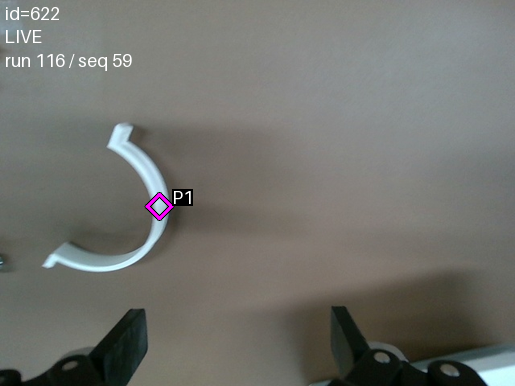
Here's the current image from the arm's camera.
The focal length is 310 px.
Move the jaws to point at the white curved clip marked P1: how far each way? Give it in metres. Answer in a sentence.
Along its own axes, the gripper should go toward the white curved clip marked P1 by 0.100 meters to the left and 0.036 meters up.
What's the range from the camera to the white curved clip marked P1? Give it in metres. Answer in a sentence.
The distance from the camera to the white curved clip marked P1 is 0.340 meters.
